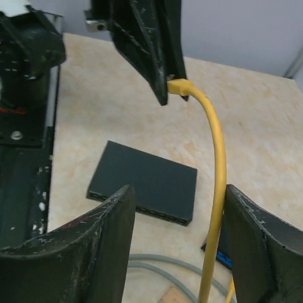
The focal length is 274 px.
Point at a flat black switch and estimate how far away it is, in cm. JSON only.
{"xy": [143, 183], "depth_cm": 41.7}
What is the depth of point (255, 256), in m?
0.086
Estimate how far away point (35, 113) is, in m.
0.443
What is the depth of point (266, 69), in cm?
91.9
